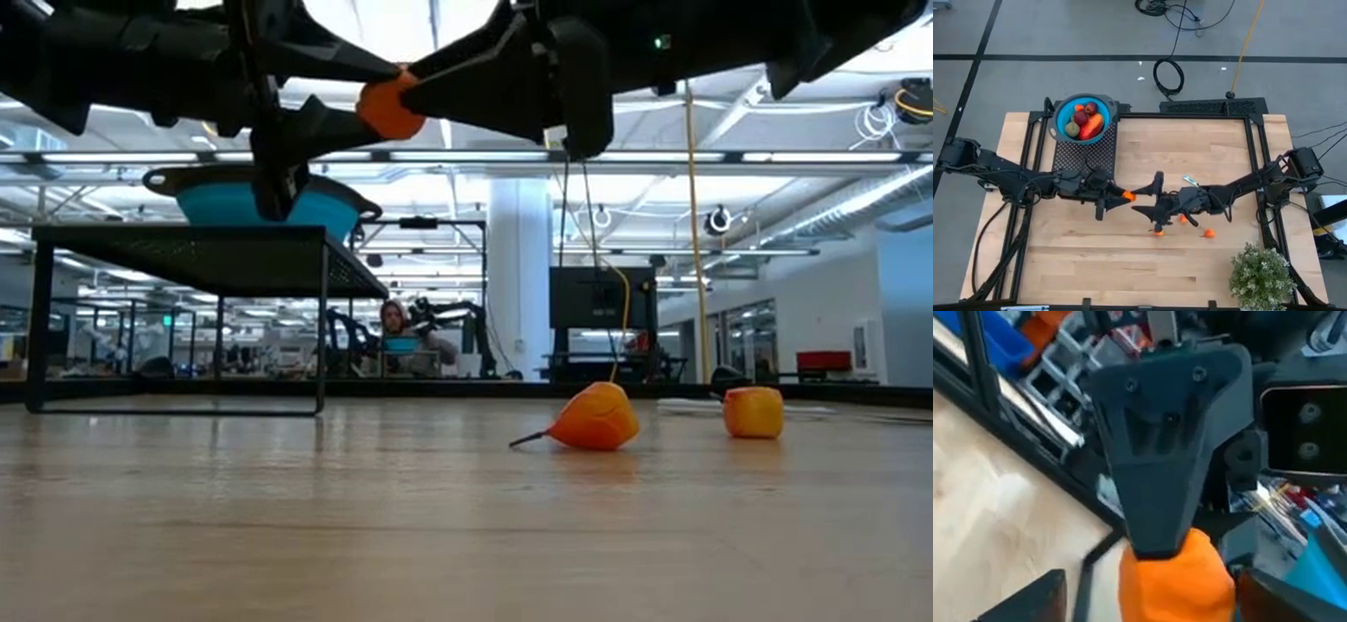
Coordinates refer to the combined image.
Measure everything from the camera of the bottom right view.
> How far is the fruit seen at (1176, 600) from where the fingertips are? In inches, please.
About 0.3 inches straight-line.
